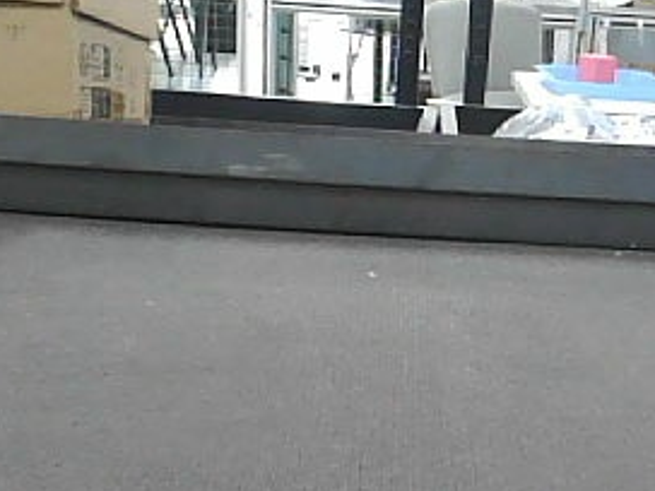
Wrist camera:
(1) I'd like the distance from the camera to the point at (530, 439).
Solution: 56.6cm.
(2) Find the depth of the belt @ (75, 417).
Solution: 57.8cm.
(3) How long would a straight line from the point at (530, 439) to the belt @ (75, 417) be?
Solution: 21.8cm.
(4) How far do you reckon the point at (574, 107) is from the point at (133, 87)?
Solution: 78.6cm.
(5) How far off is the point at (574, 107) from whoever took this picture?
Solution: 169.0cm.
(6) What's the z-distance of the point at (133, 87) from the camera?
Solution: 110.5cm.
